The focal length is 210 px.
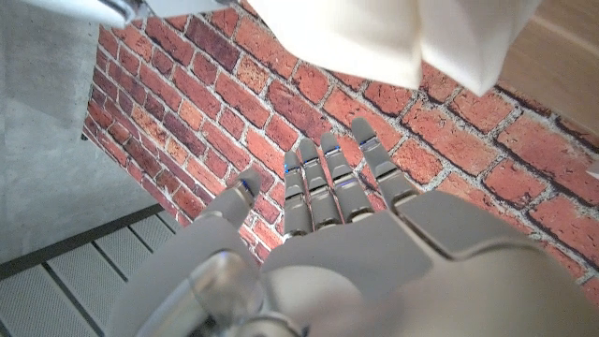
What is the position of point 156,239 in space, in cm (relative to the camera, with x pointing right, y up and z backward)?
(-95.6, -41.3, -144.2)

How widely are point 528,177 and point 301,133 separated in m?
0.449

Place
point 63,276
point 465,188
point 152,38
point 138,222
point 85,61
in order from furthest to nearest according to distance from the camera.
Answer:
point 138,222, point 63,276, point 85,61, point 152,38, point 465,188

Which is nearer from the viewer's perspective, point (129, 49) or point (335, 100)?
point (335, 100)

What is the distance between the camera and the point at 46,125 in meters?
0.820

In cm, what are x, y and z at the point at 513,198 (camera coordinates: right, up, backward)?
(42.1, -4.4, -40.2)

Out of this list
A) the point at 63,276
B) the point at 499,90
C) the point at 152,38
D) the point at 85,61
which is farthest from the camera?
the point at 63,276

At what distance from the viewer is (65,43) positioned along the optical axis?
28.74 inches

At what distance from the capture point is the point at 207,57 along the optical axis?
58.0 centimetres

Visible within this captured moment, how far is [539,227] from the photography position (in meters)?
0.397

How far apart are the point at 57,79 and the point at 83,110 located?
14.9 cm

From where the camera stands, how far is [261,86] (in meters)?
0.536

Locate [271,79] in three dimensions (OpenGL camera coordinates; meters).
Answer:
(-0.058, 0.219, -0.522)

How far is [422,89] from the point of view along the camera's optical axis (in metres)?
0.414

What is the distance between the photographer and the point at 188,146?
26.74 inches

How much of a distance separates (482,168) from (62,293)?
5.576 ft

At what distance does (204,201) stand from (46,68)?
697 millimetres

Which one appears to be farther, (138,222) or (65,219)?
(138,222)

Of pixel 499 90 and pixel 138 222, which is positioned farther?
pixel 138 222

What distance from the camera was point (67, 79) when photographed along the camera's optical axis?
78.9 cm

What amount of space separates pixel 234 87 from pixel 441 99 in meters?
0.486

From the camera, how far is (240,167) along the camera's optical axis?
2.030ft

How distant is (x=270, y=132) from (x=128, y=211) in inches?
57.50
